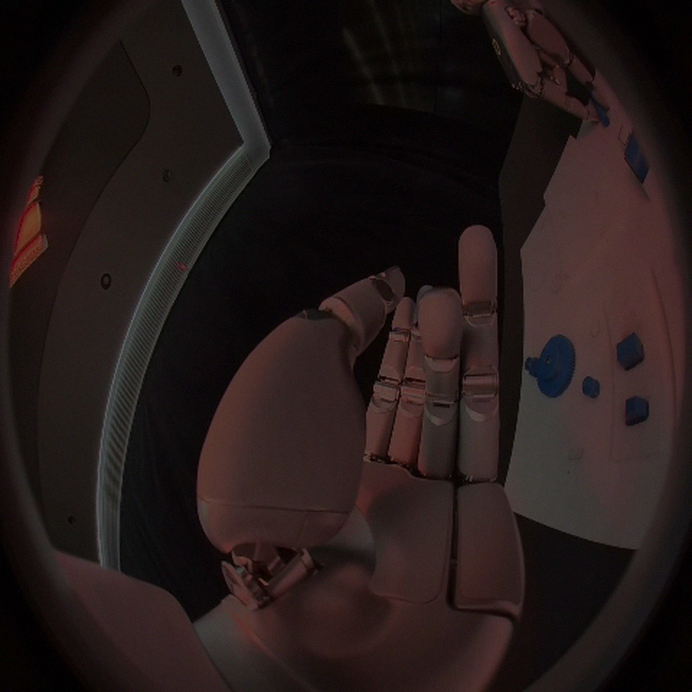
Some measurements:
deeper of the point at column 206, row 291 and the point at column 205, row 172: point at column 205, row 172
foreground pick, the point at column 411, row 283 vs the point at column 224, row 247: point at column 411, row 283
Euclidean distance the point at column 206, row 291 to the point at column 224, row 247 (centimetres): 31.2
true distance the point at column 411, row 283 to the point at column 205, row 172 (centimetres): 206.5
